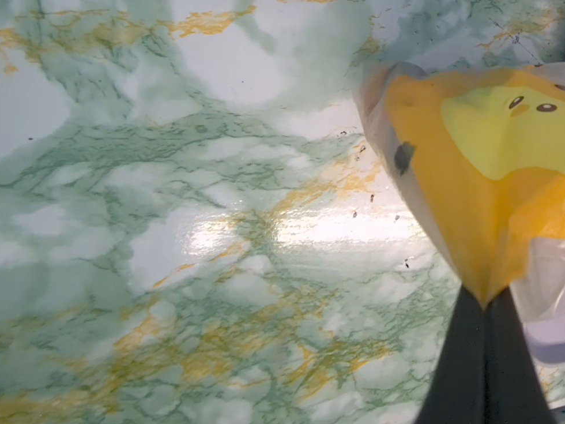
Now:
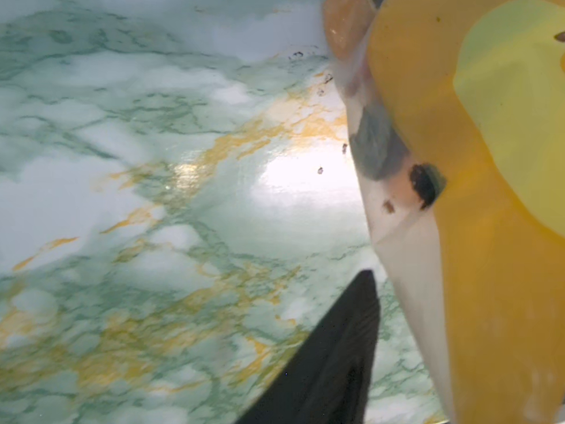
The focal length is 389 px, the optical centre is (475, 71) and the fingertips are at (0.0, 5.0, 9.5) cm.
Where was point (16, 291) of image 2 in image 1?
[153, 302]
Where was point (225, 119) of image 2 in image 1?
[294, 179]
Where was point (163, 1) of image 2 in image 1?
[262, 103]
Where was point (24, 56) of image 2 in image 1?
[179, 142]
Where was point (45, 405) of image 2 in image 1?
[158, 392]
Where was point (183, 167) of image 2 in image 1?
[265, 213]
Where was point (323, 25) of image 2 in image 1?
[359, 112]
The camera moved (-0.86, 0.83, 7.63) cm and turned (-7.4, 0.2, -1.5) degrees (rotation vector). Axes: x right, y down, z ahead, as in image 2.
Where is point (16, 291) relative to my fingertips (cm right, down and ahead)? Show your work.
In image 1: (153, 302)
Lens distortion: small
With the camera's turn undone = (153, 302) rotated by (7.4, -0.2, 1.5) degrees = (166, 231)
Shift in x = 166 - 16 = 150 px
Pixels from centre = 166 - 475 = -309 px
Depth = (focal length × move right - pixels from centre × move ahead) / shift = (389 × (-0.86) - (-309) × 7.63) / 150 = (-334.54 - (-2357.67)) / 150 = 2023.13 / 150 = 13.5 cm
Right of the camera ≈ -16.0 cm
Down from the camera ≈ 7.1 cm
Offset = (right, down, depth) - fingertips = (-16.0, 7.1, 13.5) - (0.0, 5.0, 9.5) = (-16.0, 2.1, 4.0) cm
Between the fingers? no
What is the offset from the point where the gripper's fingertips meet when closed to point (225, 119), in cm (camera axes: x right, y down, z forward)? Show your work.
In image 1: (294, 179)
Lens distortion: small
With the camera's turn undone = (294, 179) rotated by (7.4, -0.2, 1.5) degrees = (295, 122)
Shift in x = 295 - 225 = 70 px
Pixels from centre = 295 - 475 = -180 px
Depth = (focal length × move right - pixels from centre × move ahead) / shift = (389 × (-0.86) - (-180) × 7.63) / 70 = (-334.54 - (-1373.4)) / 70 = 1038.86 / 70 = 14.8 cm
Right of the camera = (x - centre x) × depth / focal length = (225 - 475) × 14.8 / 389 = -9.5 cm
Down from the camera = (y - centre y) × depth / focal length = (119 - 71) × 14.8 / 389 = 1.8 cm
Offset = (right, down, depth) - fingertips = (-9.5, 1.8, 14.8) - (0.0, 5.0, 9.5) = (-9.5, -3.2, 5.3) cm
Between the fingers? no
